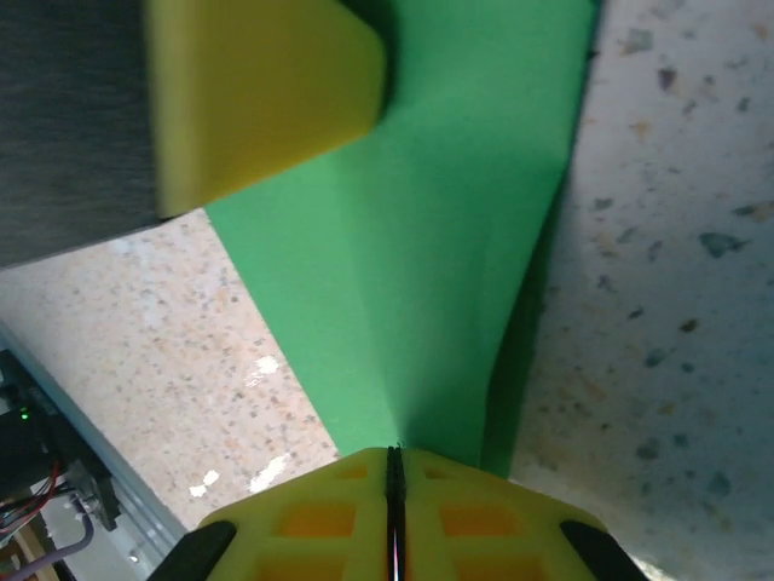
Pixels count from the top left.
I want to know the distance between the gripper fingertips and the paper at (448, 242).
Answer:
1.8 in.
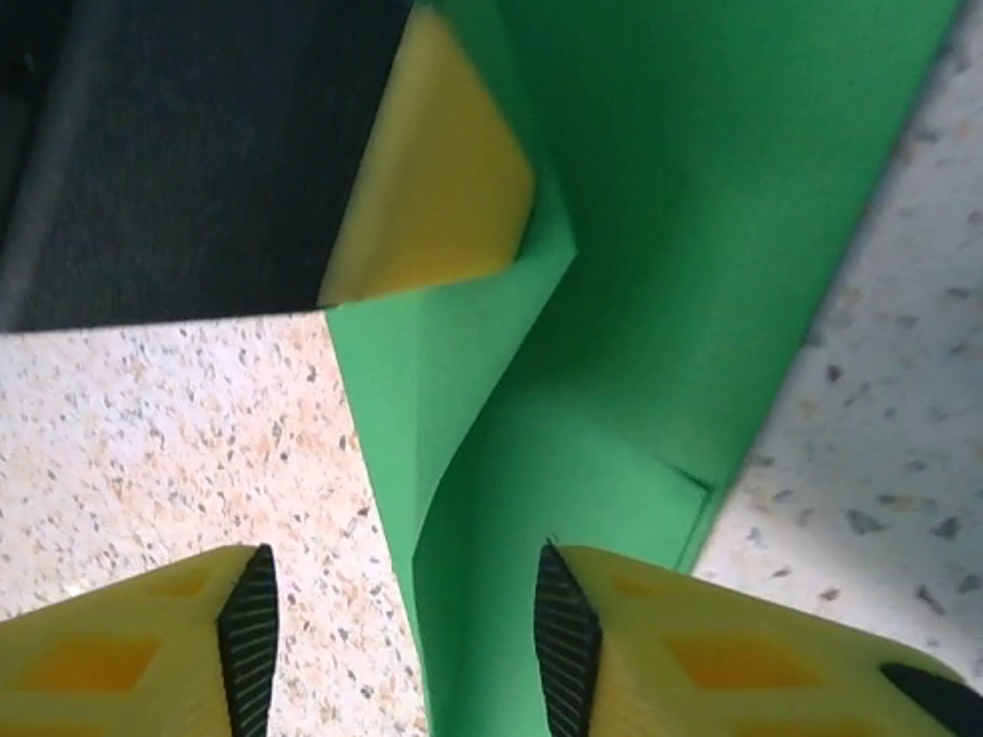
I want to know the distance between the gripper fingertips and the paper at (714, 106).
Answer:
3.4 in.
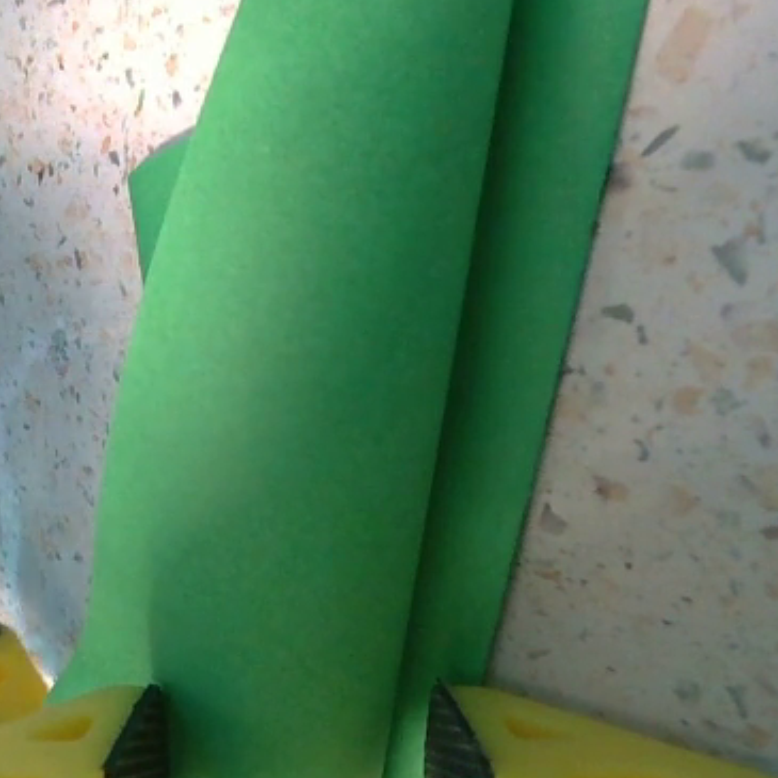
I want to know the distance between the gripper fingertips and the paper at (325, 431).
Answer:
1.5 in.
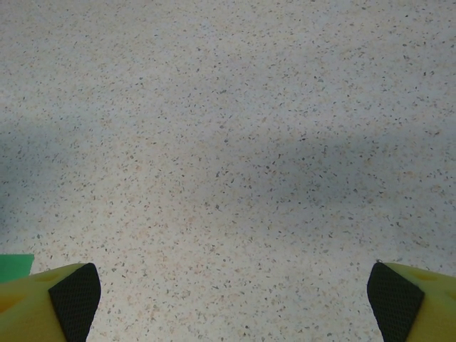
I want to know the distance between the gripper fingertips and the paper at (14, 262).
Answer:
11.4 in.
